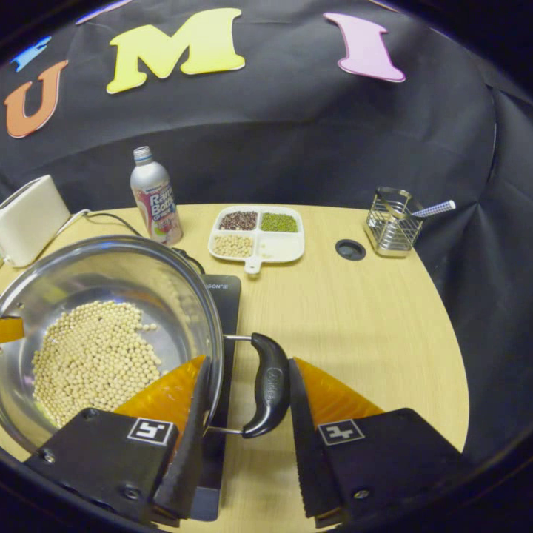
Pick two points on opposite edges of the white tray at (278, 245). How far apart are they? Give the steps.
True size ~ 16.2 cm
Opposite edges: (209, 238), (304, 241)
Size in the image = sqrt((304 - 209)**2 + (241 - 238)**2) = 95 px
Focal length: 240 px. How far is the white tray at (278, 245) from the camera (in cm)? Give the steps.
Depth = focal length * true size / size in the image = 240 * 16.2 / 95 = 40.9 cm
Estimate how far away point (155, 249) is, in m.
0.195
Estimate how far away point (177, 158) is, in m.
0.536
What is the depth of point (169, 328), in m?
0.207
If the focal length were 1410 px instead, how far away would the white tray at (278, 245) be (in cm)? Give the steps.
Depth = focal length * true size / size in the image = 1410 * 16.2 / 95 = 240.4 cm
